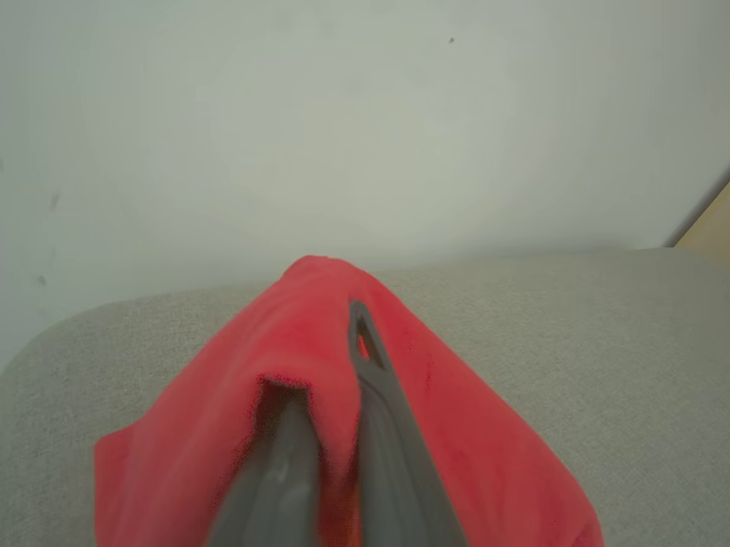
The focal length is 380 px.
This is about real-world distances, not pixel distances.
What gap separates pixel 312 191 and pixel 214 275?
0.488 ft

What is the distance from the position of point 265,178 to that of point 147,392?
241 millimetres

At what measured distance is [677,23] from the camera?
15.97 inches

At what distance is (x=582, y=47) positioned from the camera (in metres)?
0.39

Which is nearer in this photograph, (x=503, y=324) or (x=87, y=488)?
(x=87, y=488)

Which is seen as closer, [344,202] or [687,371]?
[687,371]

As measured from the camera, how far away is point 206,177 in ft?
1.15

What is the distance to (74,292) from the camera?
37.4 centimetres

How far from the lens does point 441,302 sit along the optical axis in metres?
0.29

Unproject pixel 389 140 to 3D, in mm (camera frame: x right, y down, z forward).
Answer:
(25, -135, 388)

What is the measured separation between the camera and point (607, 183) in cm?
54.4

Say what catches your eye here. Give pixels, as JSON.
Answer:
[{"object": "red garment", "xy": [458, 441]}, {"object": "seat", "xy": [664, 343]}]

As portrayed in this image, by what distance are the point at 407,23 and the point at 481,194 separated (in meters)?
0.21

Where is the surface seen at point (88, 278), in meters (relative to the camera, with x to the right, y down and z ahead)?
(-0.285, 0.004, 0.370)

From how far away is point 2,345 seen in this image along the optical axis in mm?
381

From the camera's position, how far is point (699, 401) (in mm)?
276

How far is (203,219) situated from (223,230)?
0.92 inches

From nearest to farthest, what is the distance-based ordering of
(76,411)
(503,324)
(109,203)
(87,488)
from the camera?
(87,488)
(76,411)
(503,324)
(109,203)
